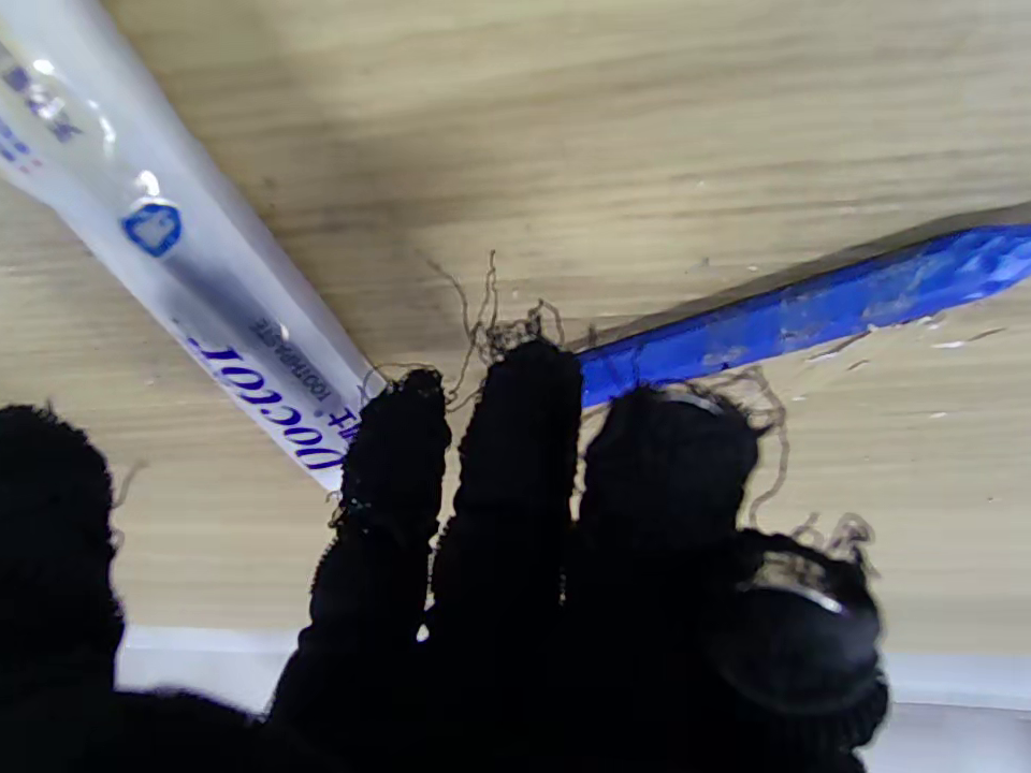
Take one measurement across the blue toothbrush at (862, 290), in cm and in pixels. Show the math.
True size ≈ 1.4 cm
Edges: (854, 264), (874, 328)
Size in the image = √((874 - 854)² + (328 - 264)²) = 67 px
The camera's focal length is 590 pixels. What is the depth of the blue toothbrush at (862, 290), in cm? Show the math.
Depth = focal length · true size / size in the image = 590 · 1.4 / 67 = 12.3 cm
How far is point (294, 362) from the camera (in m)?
0.13
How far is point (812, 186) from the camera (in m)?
0.11
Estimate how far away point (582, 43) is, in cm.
9.3
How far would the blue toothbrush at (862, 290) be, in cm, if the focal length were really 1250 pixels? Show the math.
Depth = focal length · true size / size in the image = 1250 · 1.4 / 67 = 26.1 cm
